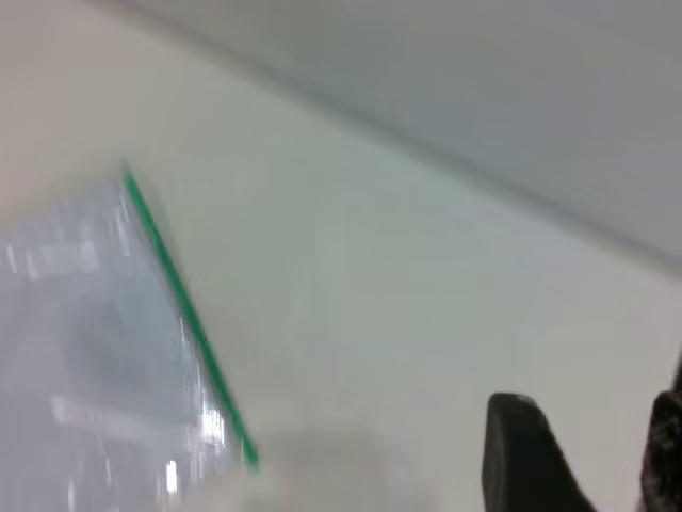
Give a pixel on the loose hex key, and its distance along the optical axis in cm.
not in this picture
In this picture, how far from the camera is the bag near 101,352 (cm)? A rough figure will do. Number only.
61
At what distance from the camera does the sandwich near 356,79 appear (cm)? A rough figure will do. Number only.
no sandwich in view
